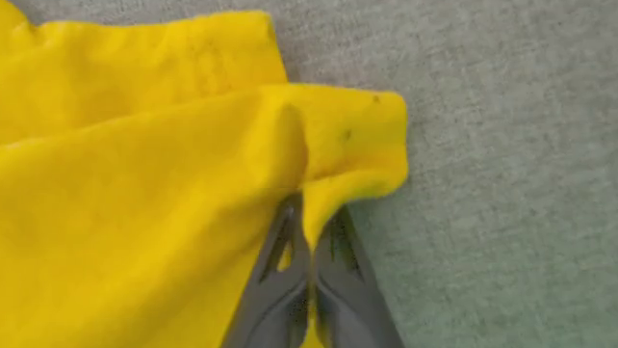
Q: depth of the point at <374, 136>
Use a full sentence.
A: From the viewpoint of this photo, the point at <374, 136> is 9.0 cm away.
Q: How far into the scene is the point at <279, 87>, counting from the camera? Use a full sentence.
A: The camera's distance to the point at <279, 87> comes out to 9.1 cm.
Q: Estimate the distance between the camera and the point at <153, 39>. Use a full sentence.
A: Along the camera's viewing axis, the point at <153, 39> is 9.9 cm out.
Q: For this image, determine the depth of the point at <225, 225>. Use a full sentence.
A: The point at <225, 225> lies at roughly 9.0 cm from the camera.
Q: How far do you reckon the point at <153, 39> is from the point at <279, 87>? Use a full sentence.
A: Between the point at <153, 39> and the point at <279, 87>, the distance is 3.1 cm.
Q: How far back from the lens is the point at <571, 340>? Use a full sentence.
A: The estimated depth of the point at <571, 340> from the camera is 8.3 cm.
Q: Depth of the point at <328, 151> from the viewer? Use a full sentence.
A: From the viewpoint of this photo, the point at <328, 151> is 8.9 cm away.
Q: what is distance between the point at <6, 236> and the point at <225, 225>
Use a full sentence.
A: The direct distance between the point at <6, 236> and the point at <225, 225> works out to 4.6 cm.
